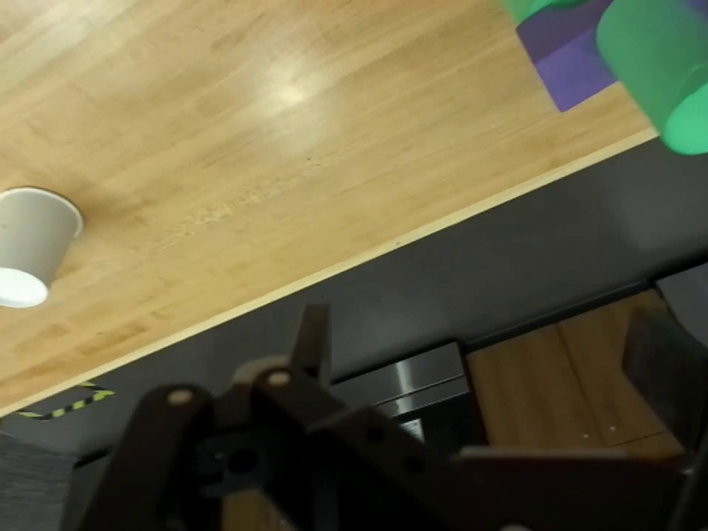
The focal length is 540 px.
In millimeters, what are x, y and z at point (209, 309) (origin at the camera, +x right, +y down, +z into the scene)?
(-176, 54, 672)

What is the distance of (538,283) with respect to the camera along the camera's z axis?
2305 mm

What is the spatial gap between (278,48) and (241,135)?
90 mm

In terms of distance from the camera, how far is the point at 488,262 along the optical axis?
85.37 inches

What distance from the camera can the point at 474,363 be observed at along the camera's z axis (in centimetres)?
263.6

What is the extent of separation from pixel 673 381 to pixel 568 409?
243.2 cm

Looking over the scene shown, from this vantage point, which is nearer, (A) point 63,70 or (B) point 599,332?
(A) point 63,70

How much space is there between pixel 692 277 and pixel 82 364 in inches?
89.09

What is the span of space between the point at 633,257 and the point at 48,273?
2.247 meters

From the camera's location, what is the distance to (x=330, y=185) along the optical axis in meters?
0.547

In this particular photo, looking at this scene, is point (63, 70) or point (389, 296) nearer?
point (63, 70)

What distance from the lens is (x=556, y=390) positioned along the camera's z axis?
94.01 inches

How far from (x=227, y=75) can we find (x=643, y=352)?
401 mm

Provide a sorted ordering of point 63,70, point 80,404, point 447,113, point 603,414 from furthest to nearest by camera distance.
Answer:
point 80,404
point 603,414
point 447,113
point 63,70

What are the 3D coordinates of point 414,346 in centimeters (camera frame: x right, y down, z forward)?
(29.3, 38.7, 258.0)

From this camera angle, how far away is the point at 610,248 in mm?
2161

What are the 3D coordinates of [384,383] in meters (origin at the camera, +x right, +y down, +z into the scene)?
(0.150, 0.577, 2.628)

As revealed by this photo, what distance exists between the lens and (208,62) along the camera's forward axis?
44.3 centimetres

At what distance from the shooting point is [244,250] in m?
0.602

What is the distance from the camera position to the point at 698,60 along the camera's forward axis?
18.9cm

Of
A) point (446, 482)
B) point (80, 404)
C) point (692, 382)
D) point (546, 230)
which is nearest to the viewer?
point (446, 482)

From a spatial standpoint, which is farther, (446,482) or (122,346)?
(122,346)

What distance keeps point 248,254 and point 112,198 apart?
5.73 inches
